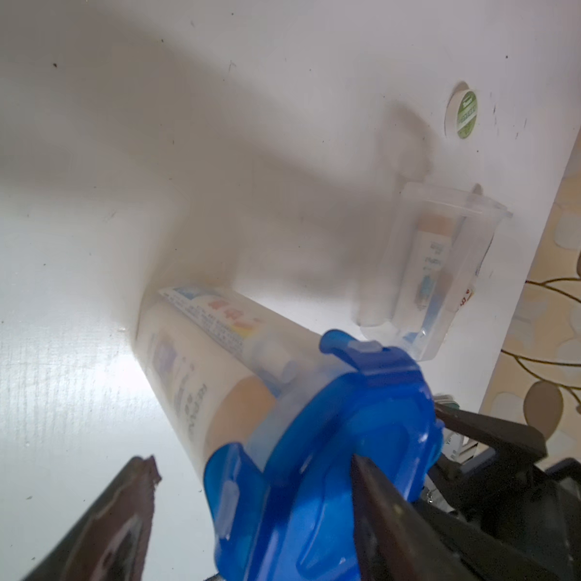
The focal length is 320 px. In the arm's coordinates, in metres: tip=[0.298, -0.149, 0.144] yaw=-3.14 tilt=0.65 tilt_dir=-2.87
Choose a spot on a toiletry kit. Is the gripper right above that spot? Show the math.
Toiletry kit: pixel (190, 362)
Where the gripper would land: (250, 472)
Gap right in the image ~ 0.008 m, ignoring height (the point only appears left of the landing spot because of the viewpoint)
Gap up in the image ~ 0.007 m
Image right, in the arm's axes = (cos(yaw), sin(yaw)) = (cos(-3.14), sin(-3.14)) = (-1.000, -0.002)
Image up, in the arm's axes = (-sin(yaw), cos(yaw)) = (0.002, -1.000)
Move = gap right * image right + gap up * image up = 0.008 * (-1.000, -0.002) + 0.007 * (0.002, -1.000) = (-0.008, -0.007) m
Goal = tip + move = (0.298, -0.149) + (-0.008, -0.007) = (0.290, -0.156) m
Distance to move = sqrt((-0.008)**2 + (-0.007)**2) = 0.011 m
Lined up (within 0.02 m)? 0.011 < 0.02, so yes
